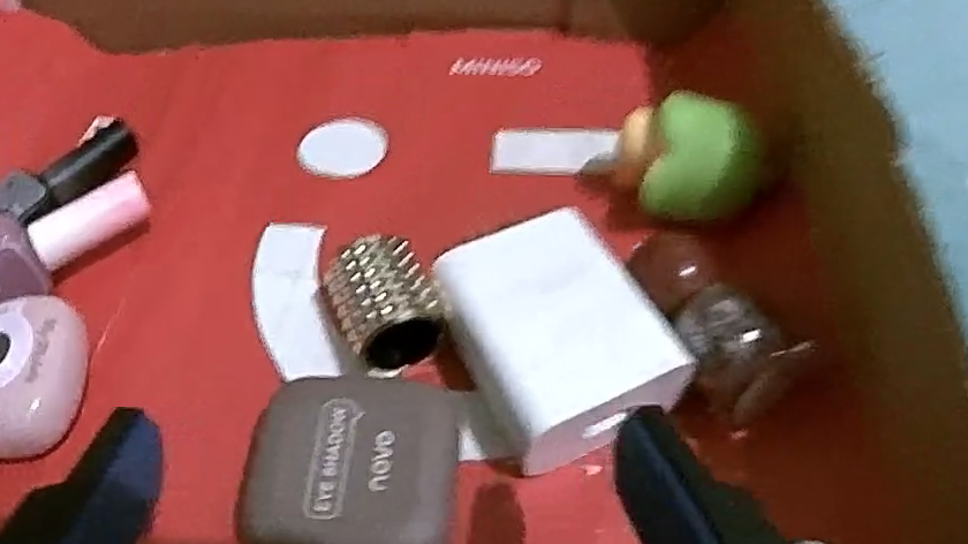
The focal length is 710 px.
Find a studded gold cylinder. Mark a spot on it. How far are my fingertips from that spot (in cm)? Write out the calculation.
Where the fingertips would meet: pixel (391, 424), depth ≈ 12.9 cm
Studded gold cylinder: pixel (384, 300), depth ≈ 17.7 cm
Ahead = object depth - fingertip depth = 17.7 - 12.9 = 4.8 cm
Right of the fingertips ≈ -0.2 cm
Down from the fingertips ≈ -1.9 cm
Total distance = sqrt(ahead^2 + right^2 + down^2) = sqrt(4.8^2 + (-0.2)^2 + (-1.9)^2) = 5.2 cm
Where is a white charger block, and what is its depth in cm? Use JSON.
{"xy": [558, 341], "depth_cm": 16.0}
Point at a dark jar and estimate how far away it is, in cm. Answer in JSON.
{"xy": [723, 341], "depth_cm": 15.4}
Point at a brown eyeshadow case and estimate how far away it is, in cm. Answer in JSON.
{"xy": [348, 490], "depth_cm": 14.8}
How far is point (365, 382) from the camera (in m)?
0.17
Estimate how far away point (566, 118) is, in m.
0.26
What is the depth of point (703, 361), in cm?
15.6
